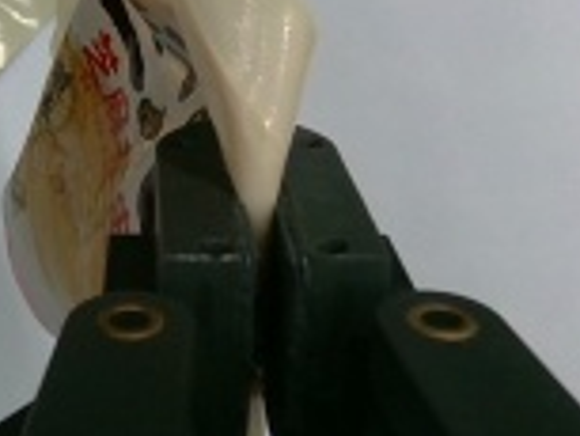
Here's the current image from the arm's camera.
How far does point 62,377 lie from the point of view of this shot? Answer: The depth is 63 millimeters.
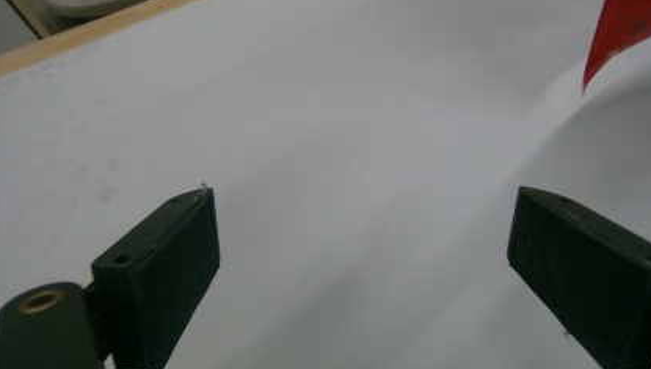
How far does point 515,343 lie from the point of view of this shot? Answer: The depth is 136 millimeters.
